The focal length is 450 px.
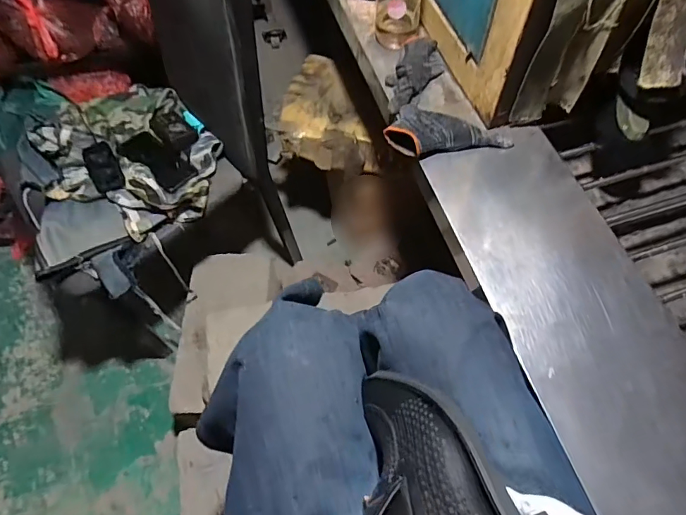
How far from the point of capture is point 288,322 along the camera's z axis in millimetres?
427

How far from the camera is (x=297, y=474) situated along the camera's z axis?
0.361 metres

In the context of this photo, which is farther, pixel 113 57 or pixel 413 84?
pixel 113 57

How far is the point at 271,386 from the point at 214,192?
66.7cm

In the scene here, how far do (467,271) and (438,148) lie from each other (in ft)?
0.638

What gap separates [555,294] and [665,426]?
0.184 meters

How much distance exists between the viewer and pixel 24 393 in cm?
122.8

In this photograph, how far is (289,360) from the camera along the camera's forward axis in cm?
40.4

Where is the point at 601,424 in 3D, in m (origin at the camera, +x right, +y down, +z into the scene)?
(0.288, 0.185, 0.481)

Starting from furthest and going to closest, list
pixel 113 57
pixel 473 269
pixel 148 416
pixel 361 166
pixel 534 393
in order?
pixel 113 57 → pixel 148 416 → pixel 361 166 → pixel 473 269 → pixel 534 393

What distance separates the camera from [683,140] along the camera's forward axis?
32.61 inches

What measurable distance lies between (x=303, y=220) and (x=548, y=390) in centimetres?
102.5

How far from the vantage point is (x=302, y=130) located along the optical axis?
1082mm

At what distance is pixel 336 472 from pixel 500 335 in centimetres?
19.6

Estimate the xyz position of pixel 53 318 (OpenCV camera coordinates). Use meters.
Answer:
(-0.821, 0.173, 1.335)

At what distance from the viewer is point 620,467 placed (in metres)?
0.461

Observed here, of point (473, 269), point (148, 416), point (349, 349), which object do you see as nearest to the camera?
point (349, 349)

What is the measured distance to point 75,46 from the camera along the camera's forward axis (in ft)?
4.216

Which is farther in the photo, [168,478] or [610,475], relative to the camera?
[168,478]

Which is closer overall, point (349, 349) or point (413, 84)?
point (349, 349)

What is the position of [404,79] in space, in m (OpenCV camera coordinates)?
(0.099, -0.285, 0.712)

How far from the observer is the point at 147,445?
1.138 meters

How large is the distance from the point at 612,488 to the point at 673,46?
0.544 metres
